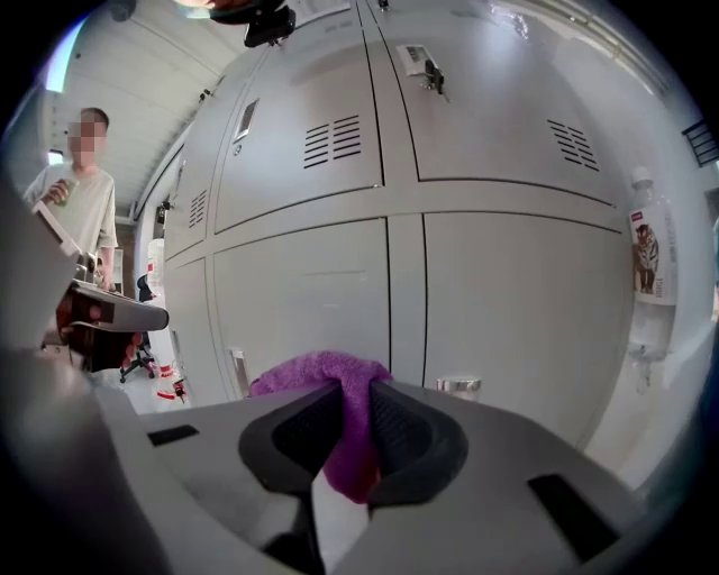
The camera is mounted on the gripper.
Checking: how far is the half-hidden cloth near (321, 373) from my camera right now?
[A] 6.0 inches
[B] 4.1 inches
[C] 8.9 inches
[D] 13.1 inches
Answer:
[B]
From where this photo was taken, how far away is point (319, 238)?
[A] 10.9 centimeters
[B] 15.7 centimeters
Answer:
[B]
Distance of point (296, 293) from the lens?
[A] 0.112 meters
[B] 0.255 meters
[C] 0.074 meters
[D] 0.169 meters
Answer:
[D]
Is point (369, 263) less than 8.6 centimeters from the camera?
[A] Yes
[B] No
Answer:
[B]
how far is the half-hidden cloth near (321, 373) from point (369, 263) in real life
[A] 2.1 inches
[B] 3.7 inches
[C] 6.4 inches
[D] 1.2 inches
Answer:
[B]
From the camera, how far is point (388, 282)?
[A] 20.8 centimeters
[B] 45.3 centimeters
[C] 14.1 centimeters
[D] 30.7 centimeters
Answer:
[C]
